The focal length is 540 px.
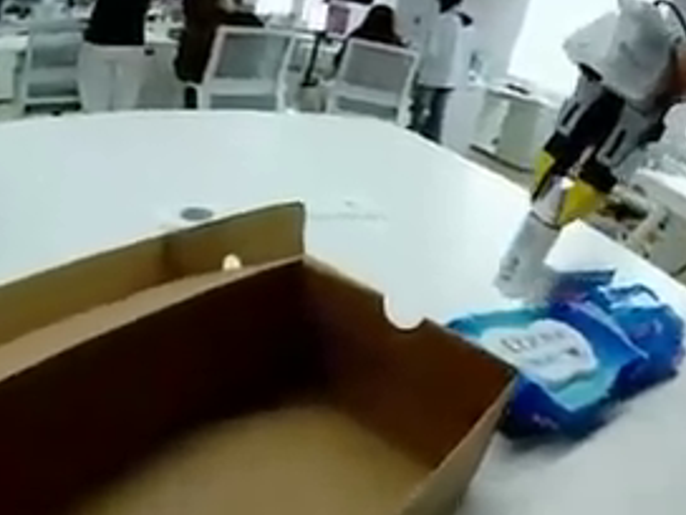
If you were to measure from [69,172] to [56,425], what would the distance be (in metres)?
0.539

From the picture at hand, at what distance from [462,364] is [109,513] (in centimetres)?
20.2

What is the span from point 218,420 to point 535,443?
219 millimetres

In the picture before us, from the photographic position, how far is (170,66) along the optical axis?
2.813 meters

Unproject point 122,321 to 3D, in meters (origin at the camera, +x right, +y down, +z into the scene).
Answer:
(-0.105, 0.027, 0.237)

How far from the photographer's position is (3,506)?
0.644 feet

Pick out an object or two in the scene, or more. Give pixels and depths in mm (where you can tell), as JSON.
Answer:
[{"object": "cardboard shoe box", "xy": [152, 458], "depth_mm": 268}, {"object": "blue wipes pack", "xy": [581, 349], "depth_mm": 399}, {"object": "clear bottle", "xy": [530, 251]}]

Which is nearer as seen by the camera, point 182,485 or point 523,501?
point 182,485

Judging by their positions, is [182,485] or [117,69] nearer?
[182,485]

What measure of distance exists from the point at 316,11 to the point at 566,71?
2675 mm

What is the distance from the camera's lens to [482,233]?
2.362 ft

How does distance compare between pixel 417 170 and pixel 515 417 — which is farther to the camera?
pixel 417 170

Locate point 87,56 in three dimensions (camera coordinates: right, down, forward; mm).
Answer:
(-1385, -1141, 2519)

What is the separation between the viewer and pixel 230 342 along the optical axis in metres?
0.300

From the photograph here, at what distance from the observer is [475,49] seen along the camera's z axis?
3.913 m

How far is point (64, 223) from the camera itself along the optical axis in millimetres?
521

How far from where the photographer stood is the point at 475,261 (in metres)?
0.622

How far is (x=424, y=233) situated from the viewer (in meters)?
0.666
